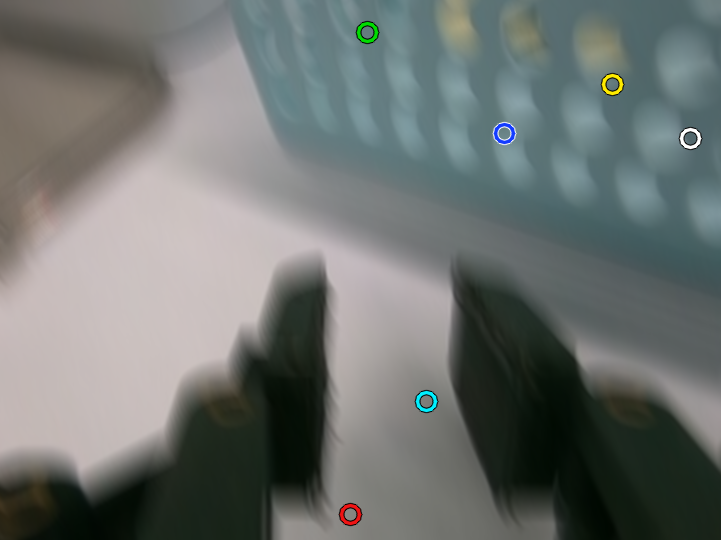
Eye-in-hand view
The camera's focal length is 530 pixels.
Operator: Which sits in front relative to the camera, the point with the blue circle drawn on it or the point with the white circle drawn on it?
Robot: point with the white circle drawn on it
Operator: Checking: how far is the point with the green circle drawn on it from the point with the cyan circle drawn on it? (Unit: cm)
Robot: 8.8
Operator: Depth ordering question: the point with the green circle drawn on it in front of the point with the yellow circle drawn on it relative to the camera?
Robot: No
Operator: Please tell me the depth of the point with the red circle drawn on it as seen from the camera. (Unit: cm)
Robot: 10.6
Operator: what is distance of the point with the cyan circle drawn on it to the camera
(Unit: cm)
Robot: 11.9
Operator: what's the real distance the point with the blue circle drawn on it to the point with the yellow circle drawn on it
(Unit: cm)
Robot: 2.8
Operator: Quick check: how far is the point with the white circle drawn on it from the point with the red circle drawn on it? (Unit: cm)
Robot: 9.9
